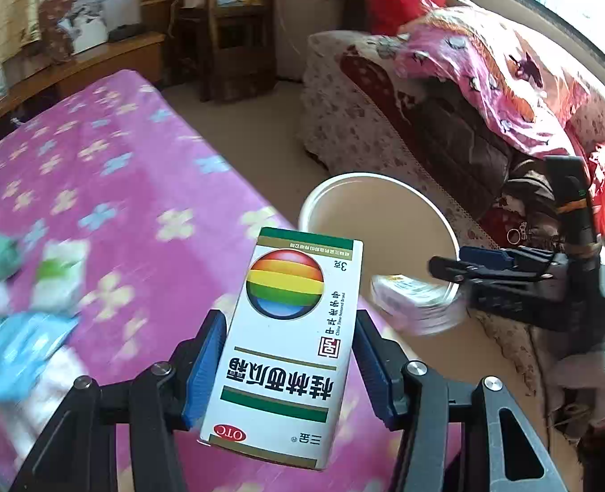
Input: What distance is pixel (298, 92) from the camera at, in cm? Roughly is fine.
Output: 138 cm
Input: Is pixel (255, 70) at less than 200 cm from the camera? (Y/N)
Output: Y
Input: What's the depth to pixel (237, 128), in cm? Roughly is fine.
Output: 109 cm
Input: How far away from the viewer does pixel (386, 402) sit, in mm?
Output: 69 mm
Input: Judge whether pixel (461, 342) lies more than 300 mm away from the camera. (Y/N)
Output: Y
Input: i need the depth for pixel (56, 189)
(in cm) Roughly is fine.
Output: 24 cm
